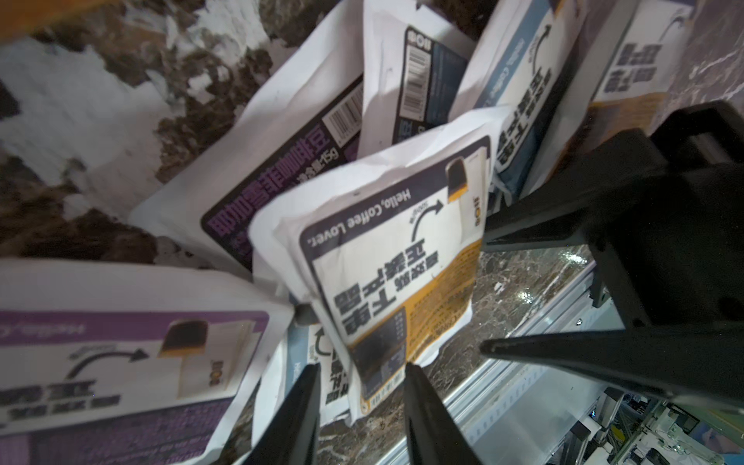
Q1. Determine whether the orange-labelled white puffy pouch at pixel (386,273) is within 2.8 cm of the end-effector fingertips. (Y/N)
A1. N

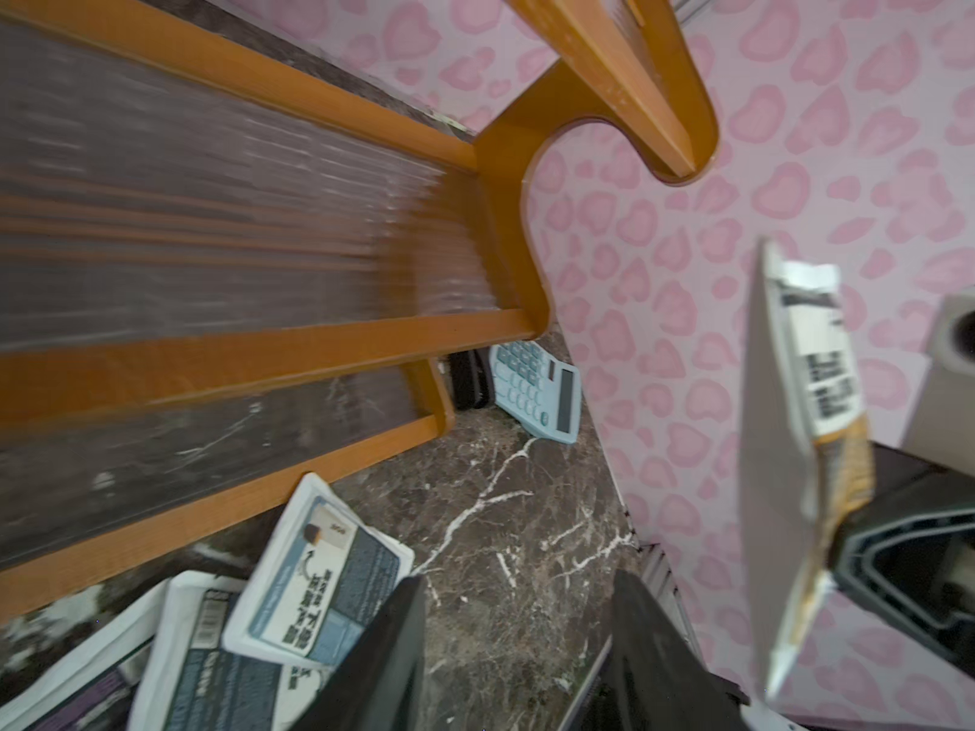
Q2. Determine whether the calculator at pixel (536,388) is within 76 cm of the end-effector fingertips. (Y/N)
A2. Y

